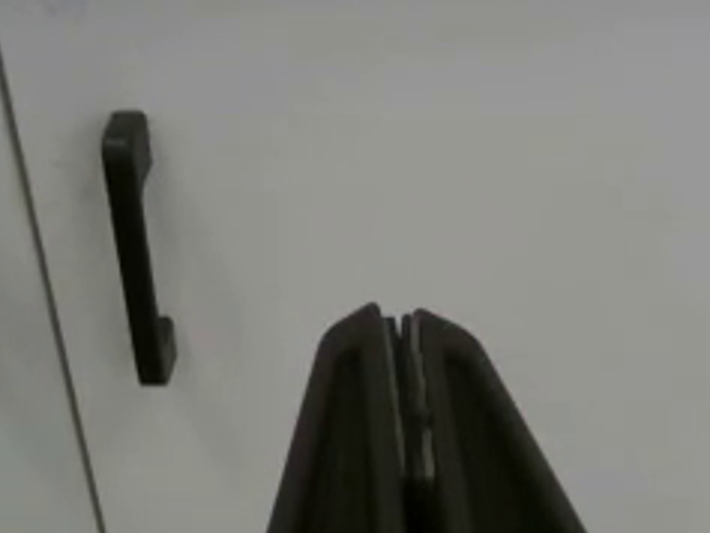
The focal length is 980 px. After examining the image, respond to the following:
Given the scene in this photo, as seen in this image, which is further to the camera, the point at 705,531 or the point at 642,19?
the point at 705,531

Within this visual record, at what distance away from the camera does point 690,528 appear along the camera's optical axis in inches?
17.62

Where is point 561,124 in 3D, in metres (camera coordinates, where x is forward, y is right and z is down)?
(0.334, 0.068, -0.046)

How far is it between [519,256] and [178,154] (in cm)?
12.8

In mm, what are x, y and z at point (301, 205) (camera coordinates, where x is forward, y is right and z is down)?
(353, -20, -21)

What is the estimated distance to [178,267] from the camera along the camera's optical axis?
0.37 meters

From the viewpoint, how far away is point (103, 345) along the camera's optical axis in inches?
15.40

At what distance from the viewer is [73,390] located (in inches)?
15.91

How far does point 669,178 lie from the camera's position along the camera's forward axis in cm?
34.5

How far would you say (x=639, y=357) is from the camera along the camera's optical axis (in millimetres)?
390

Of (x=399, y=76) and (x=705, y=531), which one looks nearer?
(x=399, y=76)

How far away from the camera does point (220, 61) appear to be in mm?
323

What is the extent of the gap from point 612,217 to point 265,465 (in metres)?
0.18

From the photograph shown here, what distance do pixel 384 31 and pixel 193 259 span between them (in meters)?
0.11

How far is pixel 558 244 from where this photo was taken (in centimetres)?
36.0

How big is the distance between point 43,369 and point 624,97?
246 mm

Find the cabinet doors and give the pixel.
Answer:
[579,127]
